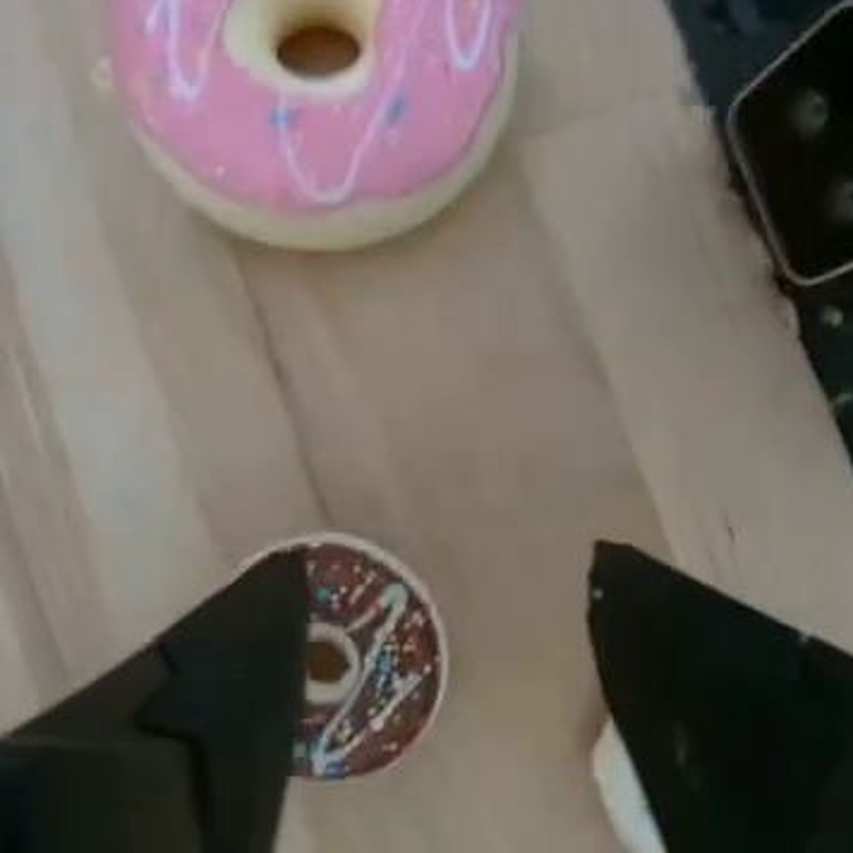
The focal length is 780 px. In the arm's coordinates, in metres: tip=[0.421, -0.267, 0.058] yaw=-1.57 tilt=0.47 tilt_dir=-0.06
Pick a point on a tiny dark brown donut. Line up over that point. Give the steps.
Tiny dark brown donut: pixel (353, 657)
Spot straight below the gripper: (409, 551)
Gap right in the picture ≈ -0.013 m
Gap up in the picture ≈ -0.021 m
Picture right, in the arm's axes = (cos(yaw), sin(yaw)) = (cos(-1.57), sin(-1.57)) = (0.001, -1.000)
Picture up, in the arm's axes = (-sin(yaw), cos(yaw)) = (1.000, 0.001)
Move = gap right × picture right + gap up × picture up = -0.013 × (0.001, -1.000) + (-0.021) × (1.000, 0.001) = (-0.021, 0.013) m
New position = tip + move = (0.421, -0.267) + (-0.021, 0.013) = (0.400, -0.254) m
Length of the move = √((-0.021)² + 0.013²) = 0.025 m
Lined up already (within 0.02 m)? 0.025 ≥ 0.02, so no
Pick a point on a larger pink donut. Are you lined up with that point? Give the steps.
Larger pink donut: pixel (310, 89)
Spot straight below the gripper: (409, 551)
Gap right in the picture ≈ -0.021 m
Gap up in the picture ≈ 0.089 m
Picture right, in the arm's axes = (cos(yaw), sin(yaw)) = (cos(-1.57), sin(-1.57)) = (0.001, -1.000)
Picture up, in the arm's axes = (-sin(yaw), cos(yaw)) = (1.000, 0.001)
Move = gap right × picture right + gap up × picture up = -0.021 × (0.001, -1.000) + 0.089 × (1.000, 0.001) = (0.089, 0.021) m
New position = tip + move = (0.421, -0.267) + (0.089, 0.021) = (0.510, -0.246) m
Length of the move = √(0.089² + 0.021²) = 0.091 m
Lined up (within 0.02 m)? 0.091 ≥ 0.02, so no
